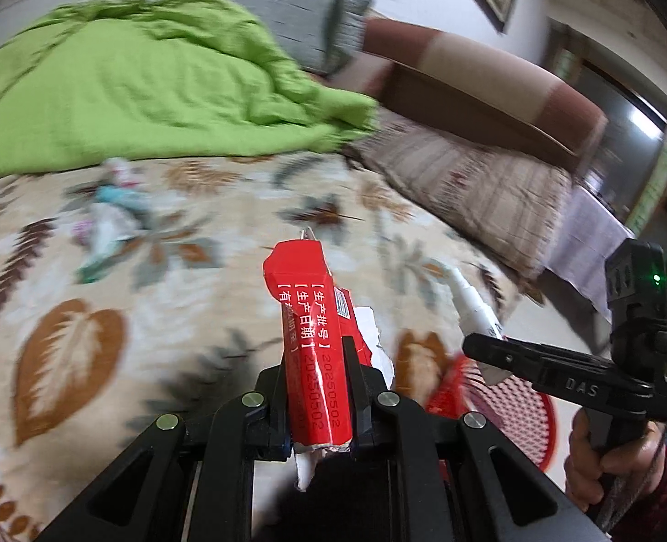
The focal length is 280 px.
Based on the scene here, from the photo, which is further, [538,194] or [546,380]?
[538,194]

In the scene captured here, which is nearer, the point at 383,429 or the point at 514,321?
the point at 383,429

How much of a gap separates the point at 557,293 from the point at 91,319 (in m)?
2.463

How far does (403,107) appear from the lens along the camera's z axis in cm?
86.2

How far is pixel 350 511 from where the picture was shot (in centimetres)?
16.1

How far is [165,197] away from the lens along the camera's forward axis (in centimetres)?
36.0

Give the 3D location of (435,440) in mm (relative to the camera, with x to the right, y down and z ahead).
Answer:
(28, 46, 64)

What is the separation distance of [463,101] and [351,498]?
0.950 m

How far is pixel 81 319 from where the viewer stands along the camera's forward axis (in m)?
0.181

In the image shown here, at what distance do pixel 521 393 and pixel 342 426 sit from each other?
15.17 inches

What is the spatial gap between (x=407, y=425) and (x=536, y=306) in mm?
1832

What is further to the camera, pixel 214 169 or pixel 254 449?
pixel 214 169

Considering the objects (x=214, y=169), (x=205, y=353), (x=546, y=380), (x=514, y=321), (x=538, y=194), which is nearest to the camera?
(x=546, y=380)

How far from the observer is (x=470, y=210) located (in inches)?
22.19

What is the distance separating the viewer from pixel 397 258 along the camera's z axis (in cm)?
42.0

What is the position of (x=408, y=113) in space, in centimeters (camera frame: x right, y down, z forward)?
(26.7, -55.2, 85.3)

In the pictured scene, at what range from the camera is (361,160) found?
2.261 ft

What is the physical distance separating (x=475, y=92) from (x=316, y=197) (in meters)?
0.611

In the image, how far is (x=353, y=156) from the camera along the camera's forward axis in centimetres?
70.0

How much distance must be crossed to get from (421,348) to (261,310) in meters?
0.187

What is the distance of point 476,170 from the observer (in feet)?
2.020

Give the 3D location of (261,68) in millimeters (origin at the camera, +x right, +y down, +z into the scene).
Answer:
(-189, -549, 601)

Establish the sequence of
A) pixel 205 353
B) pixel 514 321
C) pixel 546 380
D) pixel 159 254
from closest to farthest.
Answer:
1. pixel 546 380
2. pixel 205 353
3. pixel 159 254
4. pixel 514 321
